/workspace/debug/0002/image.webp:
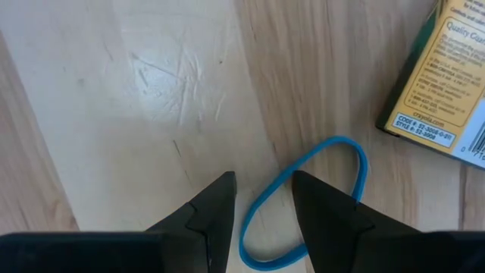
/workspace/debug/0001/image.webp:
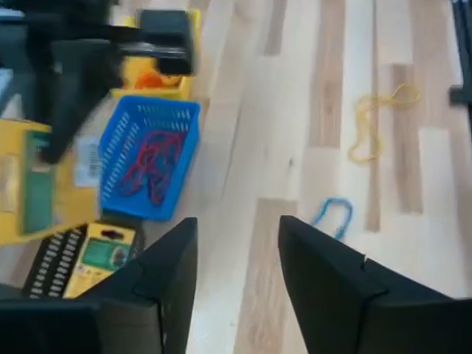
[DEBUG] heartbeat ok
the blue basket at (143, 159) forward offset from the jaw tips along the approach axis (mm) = 329
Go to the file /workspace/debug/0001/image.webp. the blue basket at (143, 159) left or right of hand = left
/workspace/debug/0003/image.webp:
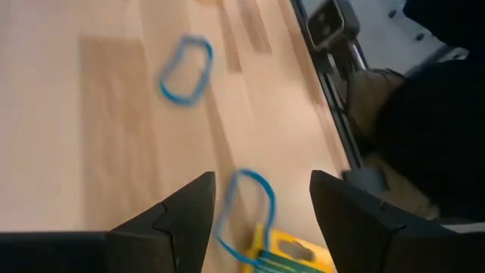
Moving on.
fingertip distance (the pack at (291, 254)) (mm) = 98
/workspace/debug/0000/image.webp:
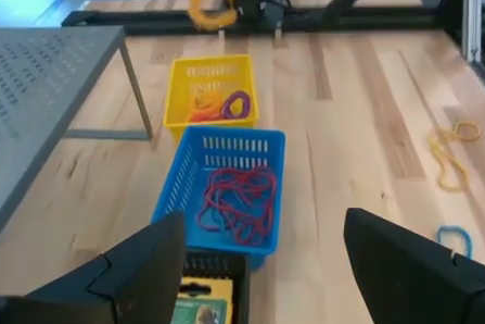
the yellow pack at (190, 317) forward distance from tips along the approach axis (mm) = 138
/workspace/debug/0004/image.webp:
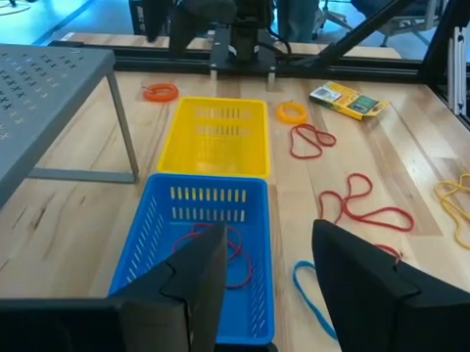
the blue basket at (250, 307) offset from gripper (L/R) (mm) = left 6
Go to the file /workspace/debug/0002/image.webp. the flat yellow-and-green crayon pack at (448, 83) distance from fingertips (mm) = 76
